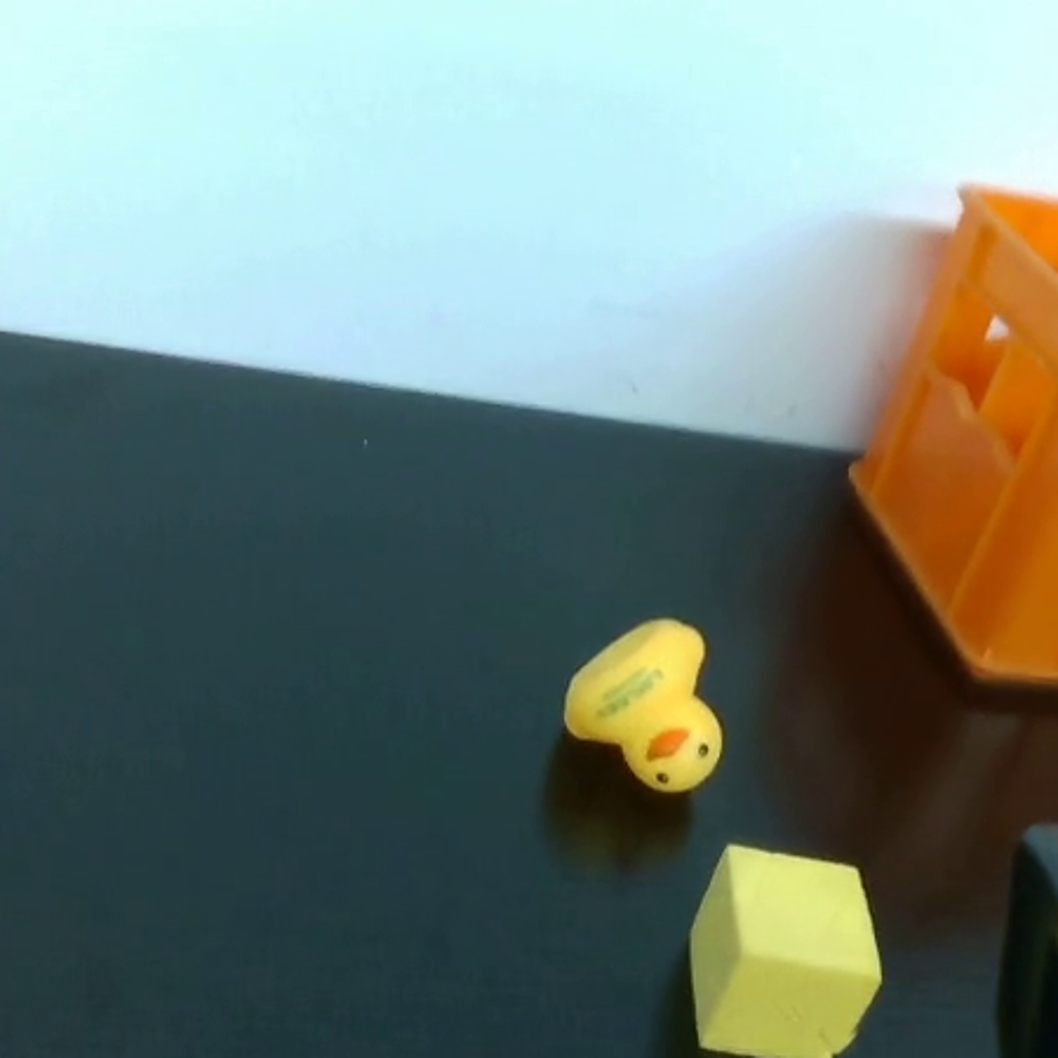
can you tell me if the duck is down or up from the yellow cube at column 781, row 934 in the picture? Answer in JSON.
Answer:
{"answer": "up"}
Is the duck too wide for fingers limited to a 60 millimetres opening? Answer in JSON.
Answer:
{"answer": false}
Which way must the yellow cube at column 781, row 934 move to be centred horizontally in the photo, right or left? Answer in JSON.
Answer:
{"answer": "left"}
